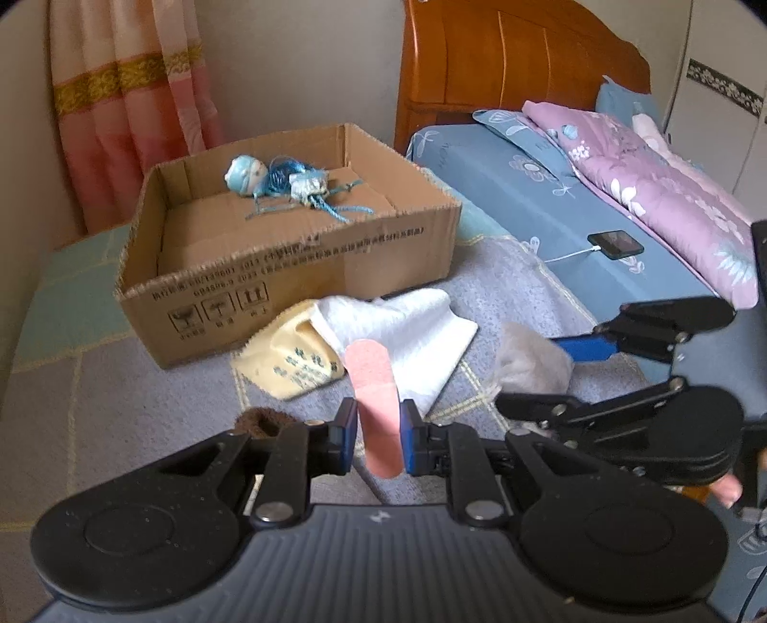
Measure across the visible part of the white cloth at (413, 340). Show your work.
Actual size ≈ 8.6 cm
Opposite edges: (352, 298), (454, 368)
Apparent size = √((454 - 352)² + (368 - 298)²) = 124 px
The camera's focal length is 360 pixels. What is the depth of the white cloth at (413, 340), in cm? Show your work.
Depth = focal length × actual size / apparent size = 360 × 8.6 / 124 = 25.0 cm
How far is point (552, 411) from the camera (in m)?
0.164
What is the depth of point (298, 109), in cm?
95.7
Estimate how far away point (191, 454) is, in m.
0.076
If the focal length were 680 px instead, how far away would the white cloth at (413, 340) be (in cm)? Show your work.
Depth = focal length × actual size / apparent size = 680 × 8.6 / 124 = 47.2 cm
